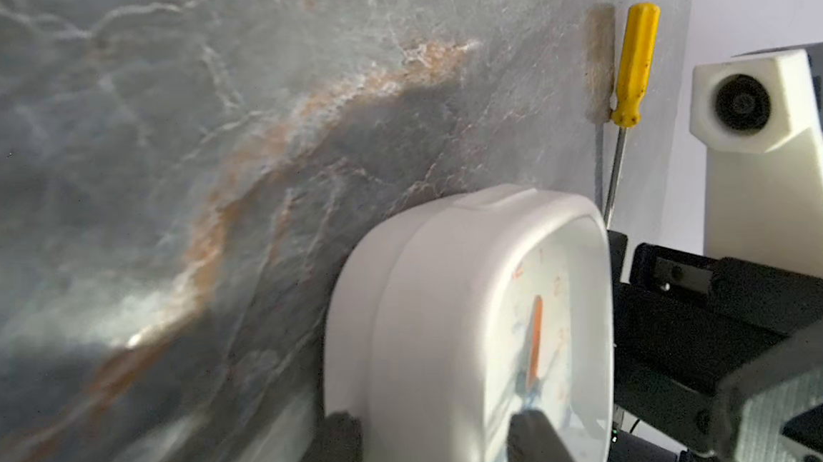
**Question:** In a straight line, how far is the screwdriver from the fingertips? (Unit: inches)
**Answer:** about 9.7 inches

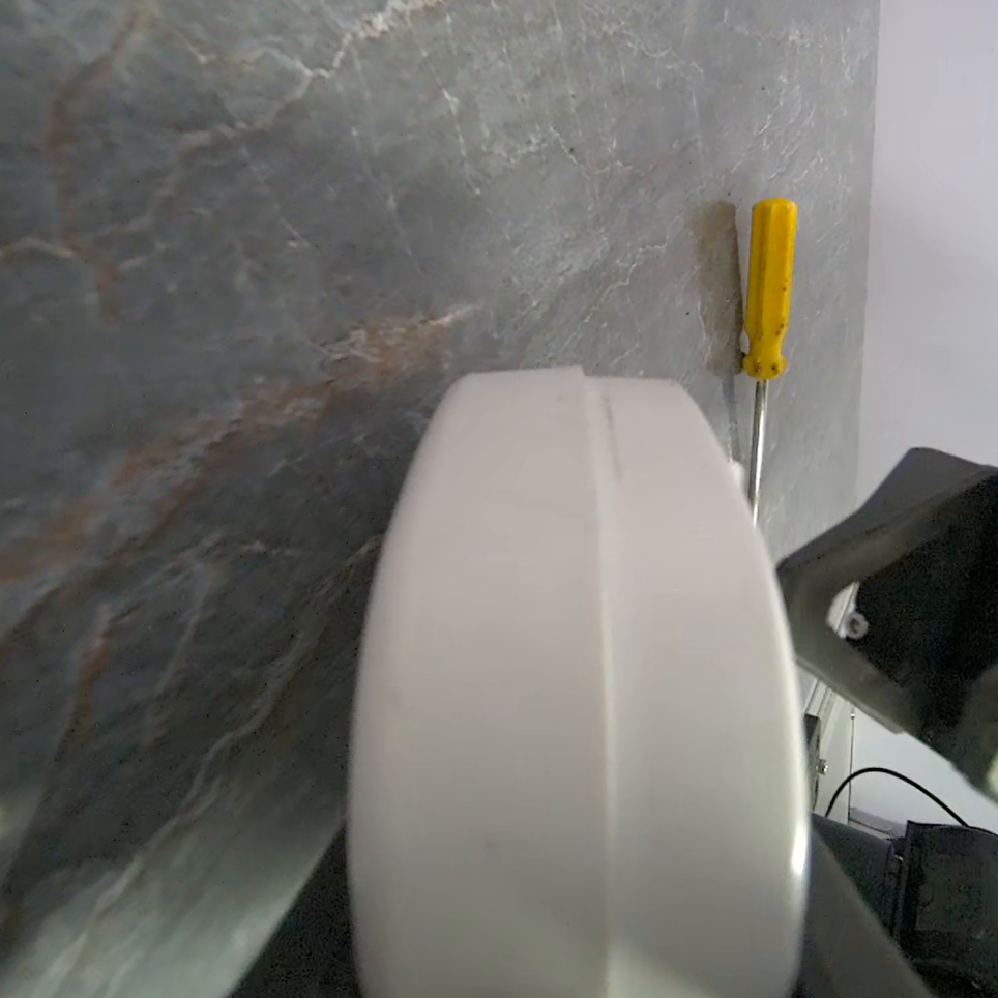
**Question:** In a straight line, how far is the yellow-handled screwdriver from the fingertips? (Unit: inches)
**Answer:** about 8.8 inches

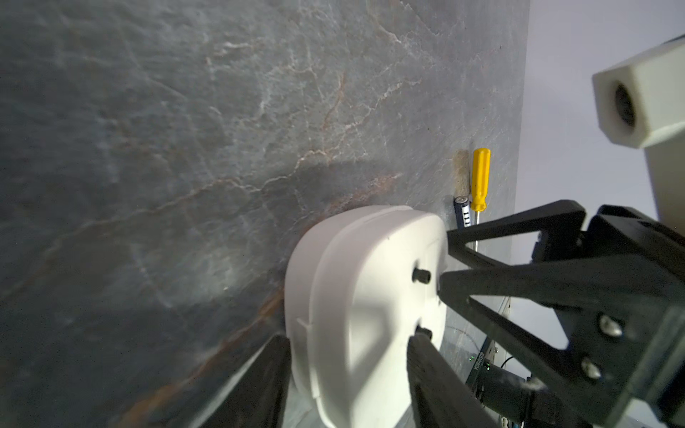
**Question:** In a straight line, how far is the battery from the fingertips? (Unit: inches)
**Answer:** about 7.8 inches

